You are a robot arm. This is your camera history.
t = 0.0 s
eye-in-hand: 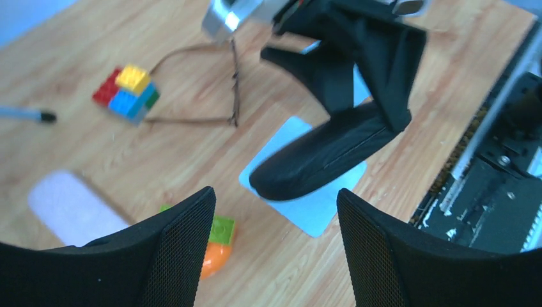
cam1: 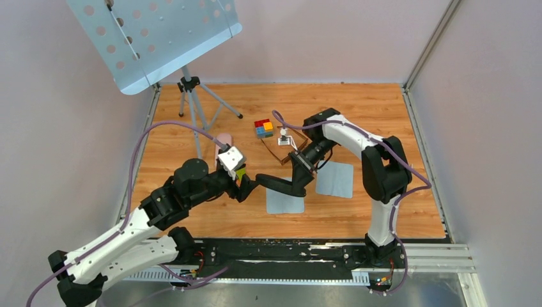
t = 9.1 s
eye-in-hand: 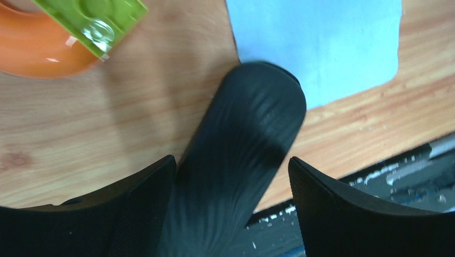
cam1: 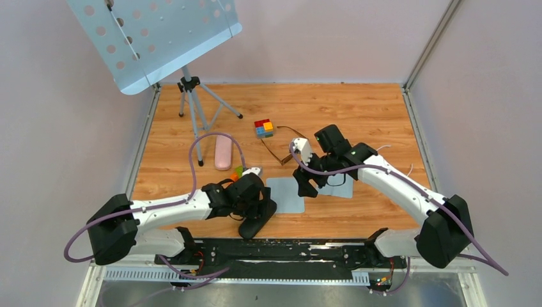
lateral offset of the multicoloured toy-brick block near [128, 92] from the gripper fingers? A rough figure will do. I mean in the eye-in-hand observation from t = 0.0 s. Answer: left: 218mm
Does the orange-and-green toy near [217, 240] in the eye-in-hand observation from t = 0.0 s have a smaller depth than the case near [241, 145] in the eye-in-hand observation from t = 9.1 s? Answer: no
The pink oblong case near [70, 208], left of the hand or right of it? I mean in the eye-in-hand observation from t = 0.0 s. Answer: left
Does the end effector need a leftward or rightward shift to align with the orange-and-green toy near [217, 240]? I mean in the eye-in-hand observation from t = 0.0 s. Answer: left
